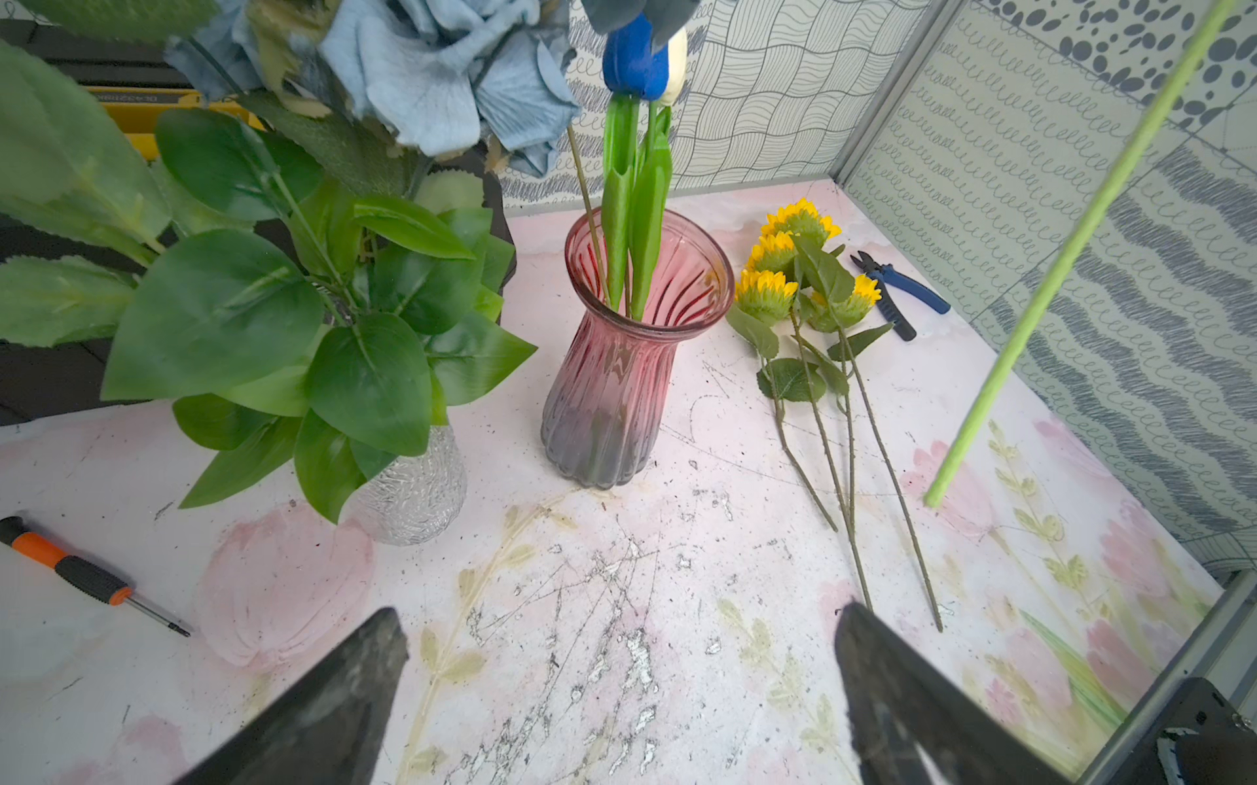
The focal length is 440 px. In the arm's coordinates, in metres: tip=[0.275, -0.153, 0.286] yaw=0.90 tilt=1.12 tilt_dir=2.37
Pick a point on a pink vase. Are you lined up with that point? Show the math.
Pink vase: pixel (604, 404)
Going straight down, the gripper lands at: (545, 704)
Offset right in the image ≈ 0.019 m
Offset up in the image ≈ 0.158 m
Image right, in the arm's axes = (cos(yaw), sin(yaw)) = (cos(0.90), sin(0.90)) = (0.622, 0.783)
Image up, in the arm's axes = (-sin(yaw), cos(yaw)) = (-0.783, 0.622)
Move = offset right × image right + offset up × image up = 0.019 × (0.622, 0.783) + 0.158 × (-0.783, 0.622) = (-0.112, 0.113) m
New position = tip + move = (0.275, -0.153) + (-0.112, 0.113) = (0.163, -0.040) m
Length of the move = √((-0.112)² + 0.113²) = 0.159 m
Lined up (within 0.02 m)? 0.159 ≥ 0.02, so no
